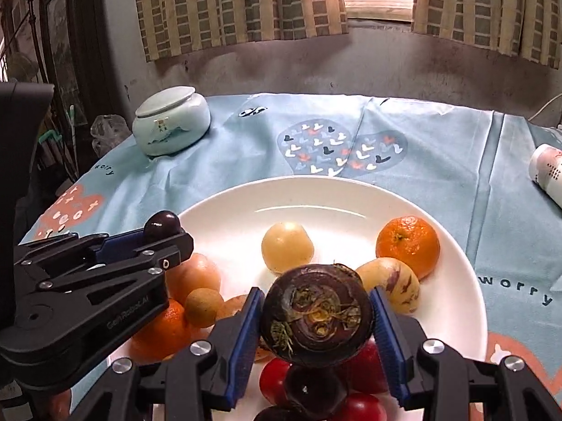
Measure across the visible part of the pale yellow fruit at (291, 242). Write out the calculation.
Real span ≈ 3.7 cm
Edges: (262, 255), (308, 236)
Span in pixels = √((308 − 262)² + (255 − 236)²) = 50 px
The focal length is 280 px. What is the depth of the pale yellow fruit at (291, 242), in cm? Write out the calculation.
Depth = focal length × real span / span in pixels = 280 × 3.7 / 50 = 20.7 cm
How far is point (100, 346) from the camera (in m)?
0.073
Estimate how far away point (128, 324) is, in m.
0.088
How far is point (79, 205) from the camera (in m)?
0.315
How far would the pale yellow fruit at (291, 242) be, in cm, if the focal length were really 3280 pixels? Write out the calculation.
Depth = focal length × real span / span in pixels = 3280 × 3.7 / 50 = 242.7 cm
